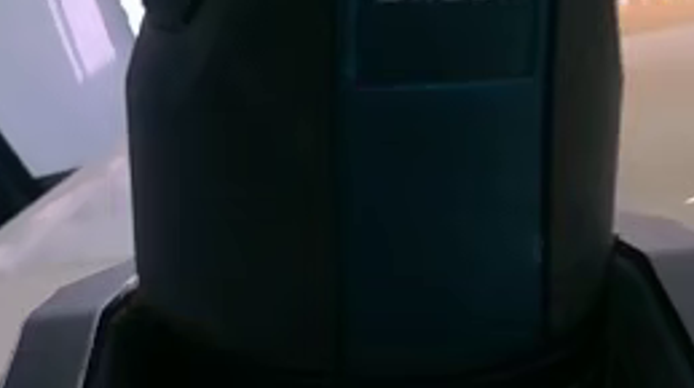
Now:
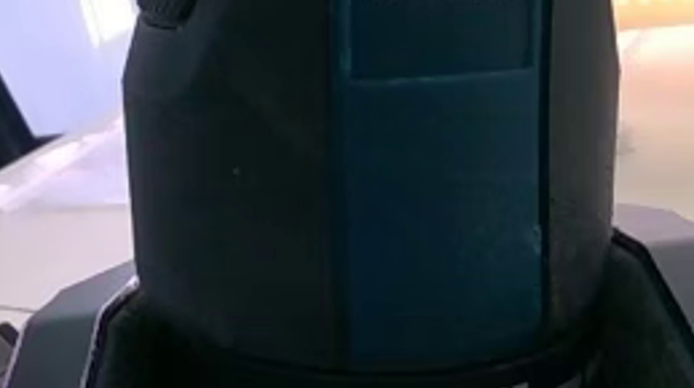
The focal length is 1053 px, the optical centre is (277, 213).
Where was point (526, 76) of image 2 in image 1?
on the gripper
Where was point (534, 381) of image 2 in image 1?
on the gripper
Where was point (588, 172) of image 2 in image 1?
on the gripper
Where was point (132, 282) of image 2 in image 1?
on the gripper
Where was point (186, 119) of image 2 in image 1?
on the gripper
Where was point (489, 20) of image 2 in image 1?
on the gripper
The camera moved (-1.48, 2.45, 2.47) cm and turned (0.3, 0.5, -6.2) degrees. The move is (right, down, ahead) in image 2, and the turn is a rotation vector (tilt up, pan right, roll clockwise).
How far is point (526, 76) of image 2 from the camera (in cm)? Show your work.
Match in image 1: it moves with the camera, so can't triangulate
Estimated depth ~ 6.8 cm
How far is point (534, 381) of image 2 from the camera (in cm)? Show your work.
Match in image 1: it moves with the camera, so can't triangulate
Estimated depth ~ 7.6 cm
